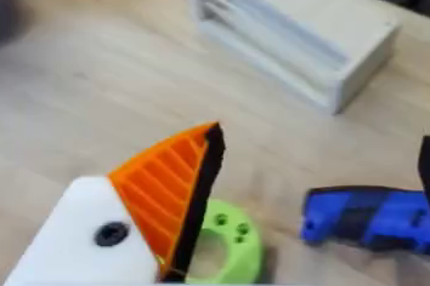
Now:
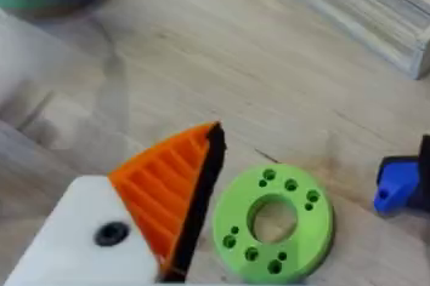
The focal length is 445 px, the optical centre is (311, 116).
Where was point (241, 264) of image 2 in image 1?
out of view
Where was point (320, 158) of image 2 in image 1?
[248, 191]
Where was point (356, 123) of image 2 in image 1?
[279, 157]
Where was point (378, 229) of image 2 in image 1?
[308, 258]
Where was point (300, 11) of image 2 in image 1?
[222, 52]
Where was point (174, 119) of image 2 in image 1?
[93, 160]
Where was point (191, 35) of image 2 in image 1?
[110, 75]
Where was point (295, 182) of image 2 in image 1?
[225, 216]
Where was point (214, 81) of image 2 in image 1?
[136, 121]
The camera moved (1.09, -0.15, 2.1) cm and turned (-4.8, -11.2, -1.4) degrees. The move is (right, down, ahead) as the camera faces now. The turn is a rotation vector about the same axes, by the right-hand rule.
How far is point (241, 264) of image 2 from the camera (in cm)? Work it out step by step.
Same point in image 1: out of view, so can't triangulate
Depth by eye ~ 31.1 cm
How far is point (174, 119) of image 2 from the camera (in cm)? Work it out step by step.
Same point in image 1: (93, 160)
Lens distortion: small
With the camera's turn undone = (93, 160) rotated by (4.8, 11.2, 1.4) degrees = (193, 117)
Shift in x = 193 - 174 = 19 px
Pixels from centre = 193 - 311 = -118 px
Depth = (focal length * move right - pixels from centre * move ahead) / shift = (445 * 1.09 - (-118) * 2.1) / 19 = (485.05 - (-247.8)) / 19 = 732.85 / 19 = 38.6 cm
